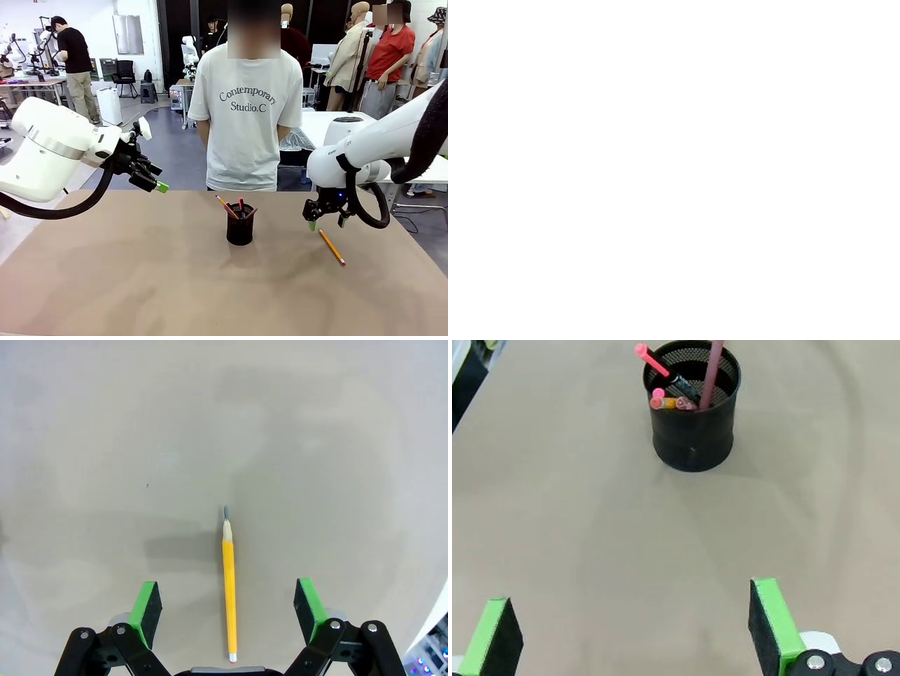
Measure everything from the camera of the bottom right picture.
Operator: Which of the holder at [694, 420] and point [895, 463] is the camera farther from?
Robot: point [895, 463]
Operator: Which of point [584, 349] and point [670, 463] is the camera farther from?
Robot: point [584, 349]
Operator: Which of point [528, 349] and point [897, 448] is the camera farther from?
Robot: point [528, 349]
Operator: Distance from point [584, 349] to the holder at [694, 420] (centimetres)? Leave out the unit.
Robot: 23.7
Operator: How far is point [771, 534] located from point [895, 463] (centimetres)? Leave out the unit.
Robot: 16.4
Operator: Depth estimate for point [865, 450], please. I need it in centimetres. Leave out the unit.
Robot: 42.4
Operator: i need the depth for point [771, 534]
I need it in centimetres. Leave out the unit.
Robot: 39.3
